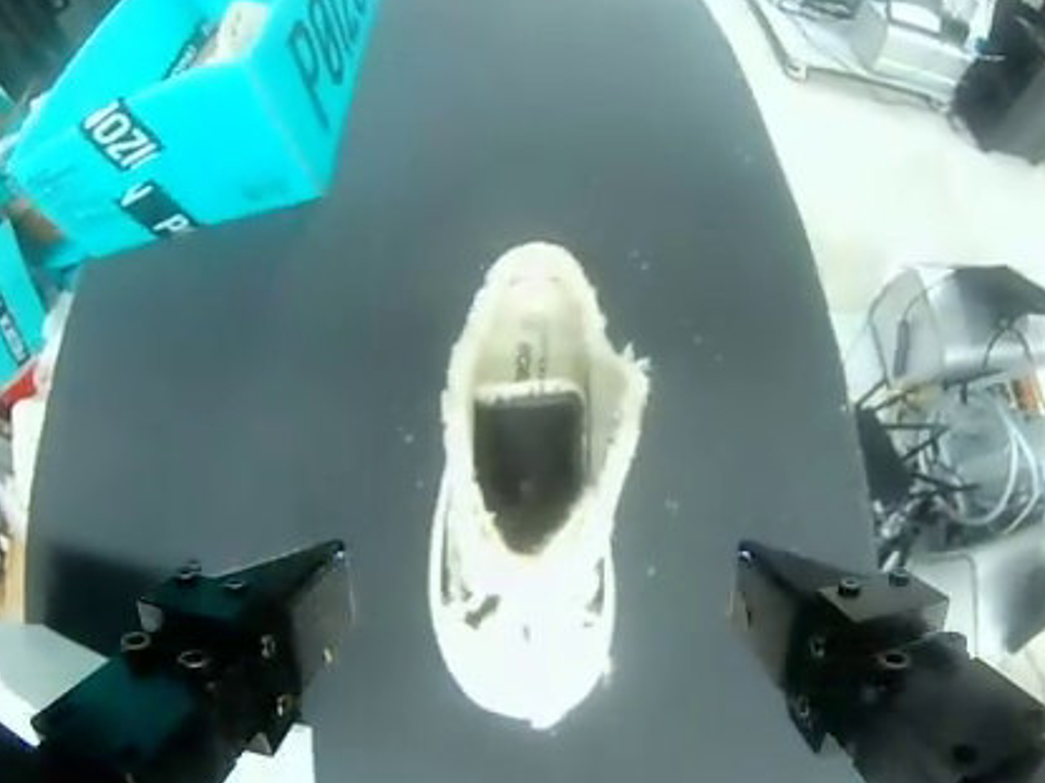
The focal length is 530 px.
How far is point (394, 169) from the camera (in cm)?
40.5
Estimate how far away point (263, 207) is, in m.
0.39
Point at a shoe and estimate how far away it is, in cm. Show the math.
Position in the image: (530, 477)
Edge pixels: (445, 473), (617, 497)
Size in pixels = sqrt((617 - 445)**2 + (497 - 473)**2) = 174 px
Physical size ~ 7.3 cm
Distance = focal length * physical size / size in pixels = 530 * 7.3 / 174 = 22.2 cm
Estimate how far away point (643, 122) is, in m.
0.41
